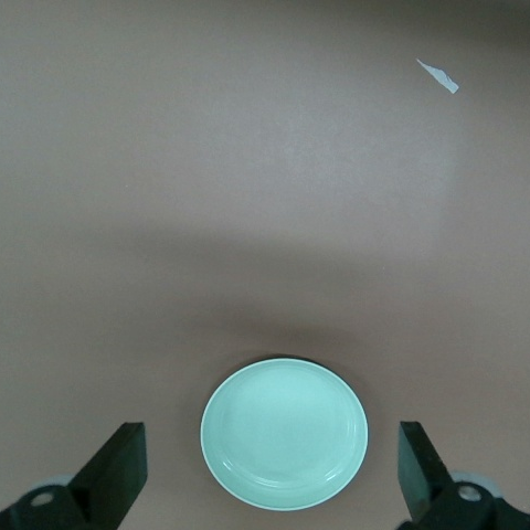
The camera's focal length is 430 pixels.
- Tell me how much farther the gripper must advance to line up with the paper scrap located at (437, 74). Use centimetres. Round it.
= 32
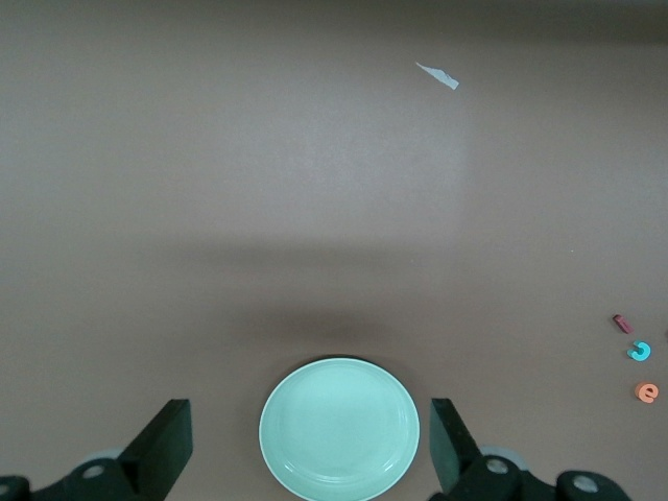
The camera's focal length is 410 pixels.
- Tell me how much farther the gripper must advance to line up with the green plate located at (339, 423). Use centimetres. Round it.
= 34
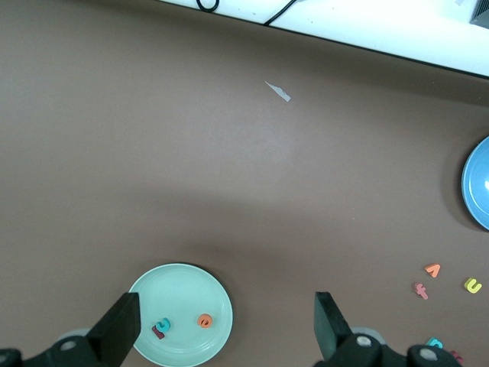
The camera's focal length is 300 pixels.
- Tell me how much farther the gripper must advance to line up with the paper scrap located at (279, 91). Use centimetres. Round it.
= 38
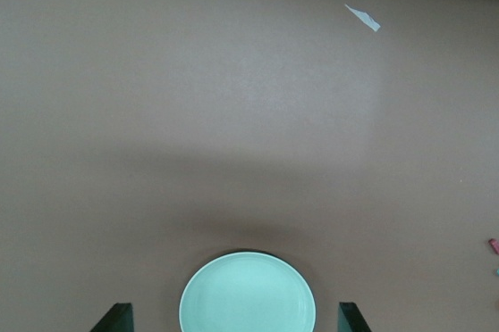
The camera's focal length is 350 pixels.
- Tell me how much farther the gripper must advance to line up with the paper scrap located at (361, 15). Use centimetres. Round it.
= 32
